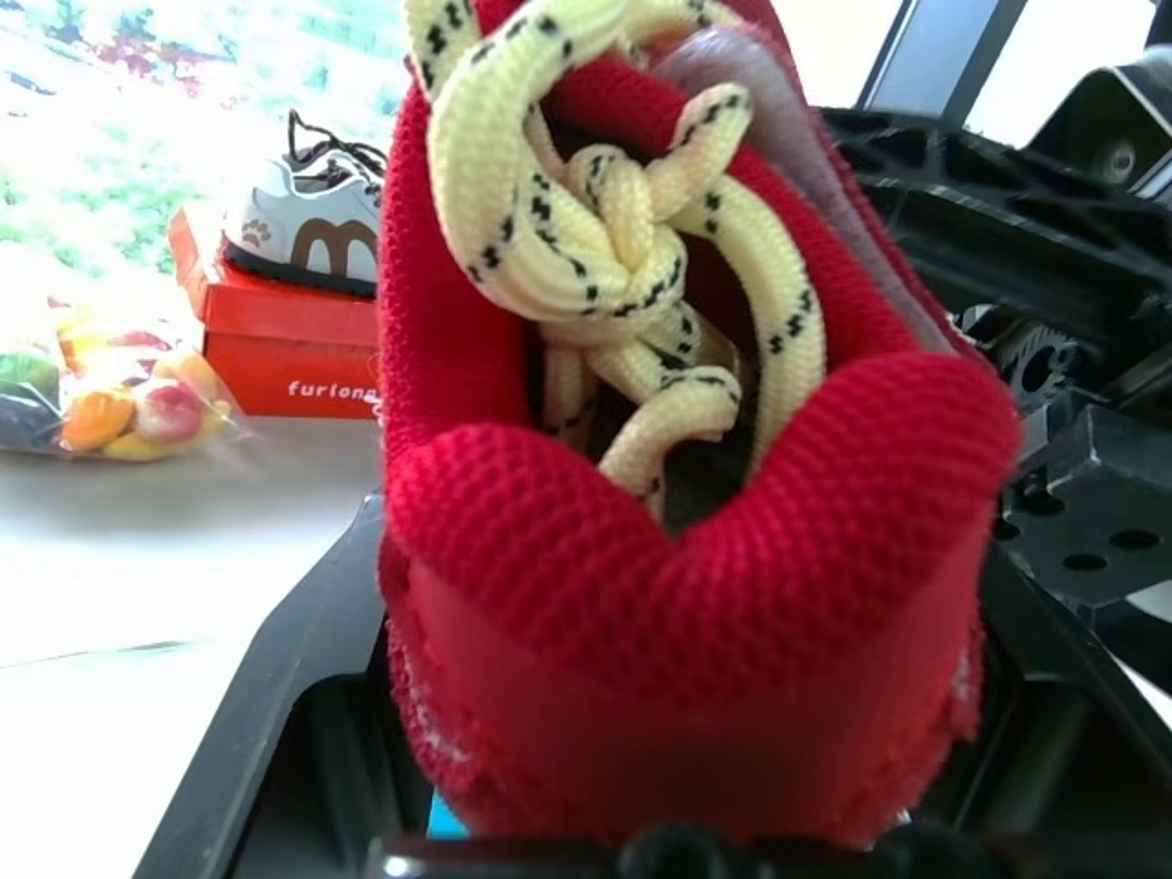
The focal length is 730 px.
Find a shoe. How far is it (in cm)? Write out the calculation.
Location: (815, 535)
Opposite edges: (387, 423), (1015, 423)
Size in the image = 1015 - 387 = 628 px
Actual size: about 5.0 cm
Distance = focal length * actual size / size in the image = 730 * 5.0 / 628 = 5.8 cm
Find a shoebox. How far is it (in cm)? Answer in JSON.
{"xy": [290, 348], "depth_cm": 44.1}
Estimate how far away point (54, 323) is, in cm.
37.6
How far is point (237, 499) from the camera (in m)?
0.380
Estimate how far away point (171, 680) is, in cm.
27.1
